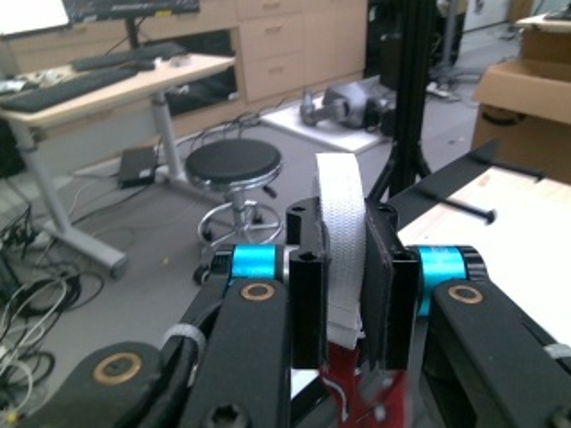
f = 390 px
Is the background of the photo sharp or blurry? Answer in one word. Blurry
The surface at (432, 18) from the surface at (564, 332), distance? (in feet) 3.8ft
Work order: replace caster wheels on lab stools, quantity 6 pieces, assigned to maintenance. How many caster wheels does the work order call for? 6 pieces
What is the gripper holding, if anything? It is holding a white woven strap between its black jaws.
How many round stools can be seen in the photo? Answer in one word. One
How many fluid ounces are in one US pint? 16 fluid ounces
